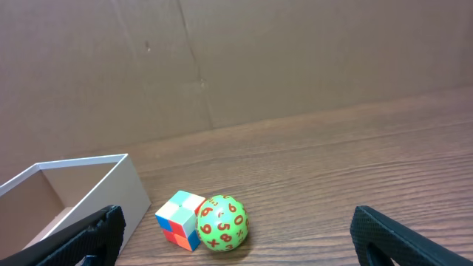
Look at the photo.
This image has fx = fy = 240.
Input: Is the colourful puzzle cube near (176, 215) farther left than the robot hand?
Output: Yes
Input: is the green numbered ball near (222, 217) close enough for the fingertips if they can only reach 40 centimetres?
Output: Yes
